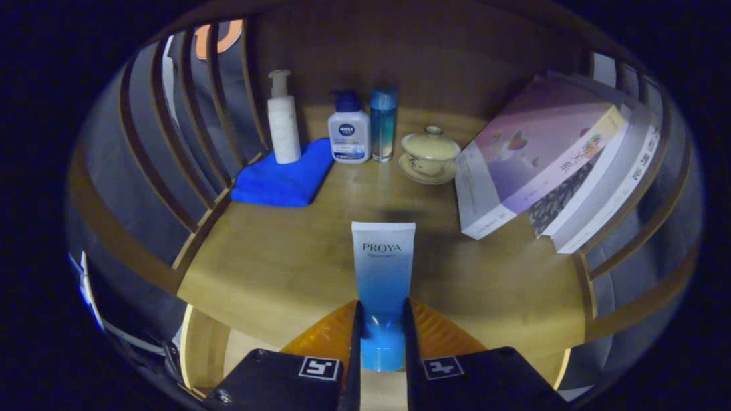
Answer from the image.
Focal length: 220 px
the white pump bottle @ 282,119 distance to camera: 29.0 centimeters.
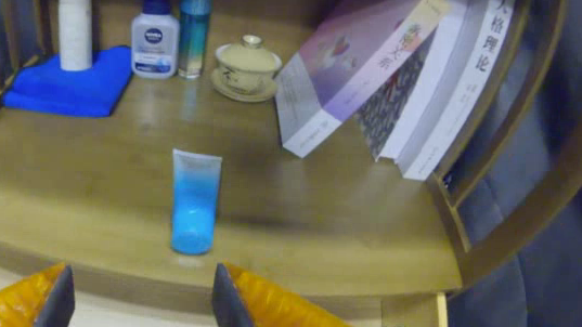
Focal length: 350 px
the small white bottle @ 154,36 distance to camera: 37.9 centimeters.
